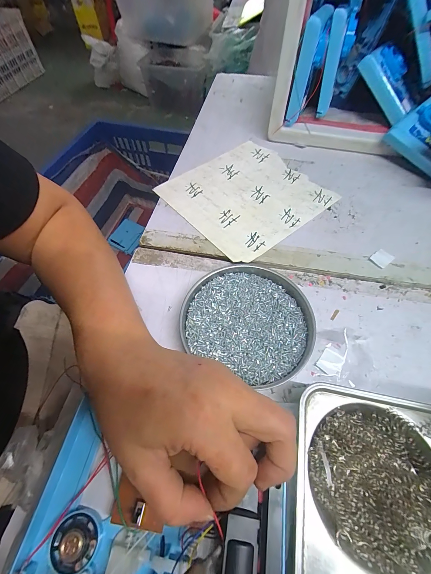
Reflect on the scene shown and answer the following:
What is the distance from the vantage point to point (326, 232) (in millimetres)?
346

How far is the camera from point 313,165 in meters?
0.43

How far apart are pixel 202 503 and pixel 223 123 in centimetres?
58.9

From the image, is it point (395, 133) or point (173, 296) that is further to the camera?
point (395, 133)

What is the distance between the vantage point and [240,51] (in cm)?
146.9

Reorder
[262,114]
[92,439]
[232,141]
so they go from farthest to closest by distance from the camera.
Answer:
1. [262,114]
2. [232,141]
3. [92,439]

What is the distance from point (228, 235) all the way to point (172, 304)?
0.12 m

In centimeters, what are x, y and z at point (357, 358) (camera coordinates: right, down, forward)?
(14.8, 7.5, 26.1)

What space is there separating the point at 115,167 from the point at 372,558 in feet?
4.38

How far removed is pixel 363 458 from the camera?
0.609ft

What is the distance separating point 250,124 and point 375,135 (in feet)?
0.77

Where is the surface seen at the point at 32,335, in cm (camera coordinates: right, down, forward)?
(-23.6, 6.2, 32.1)

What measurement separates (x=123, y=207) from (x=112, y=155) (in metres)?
0.28

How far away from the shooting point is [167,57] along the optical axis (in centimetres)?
169.3

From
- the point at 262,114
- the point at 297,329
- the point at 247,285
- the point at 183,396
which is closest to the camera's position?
the point at 183,396

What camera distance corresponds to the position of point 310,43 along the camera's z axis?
36.2 cm

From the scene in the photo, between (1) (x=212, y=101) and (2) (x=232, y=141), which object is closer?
(2) (x=232, y=141)

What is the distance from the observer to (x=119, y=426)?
5.56 inches

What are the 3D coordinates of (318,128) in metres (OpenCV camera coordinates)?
(0.189, -0.290, 0.455)

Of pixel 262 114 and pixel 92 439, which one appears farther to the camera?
pixel 262 114

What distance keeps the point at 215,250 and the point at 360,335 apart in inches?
7.72

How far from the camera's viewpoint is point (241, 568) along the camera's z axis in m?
0.13

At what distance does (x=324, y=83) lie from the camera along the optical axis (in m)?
0.43
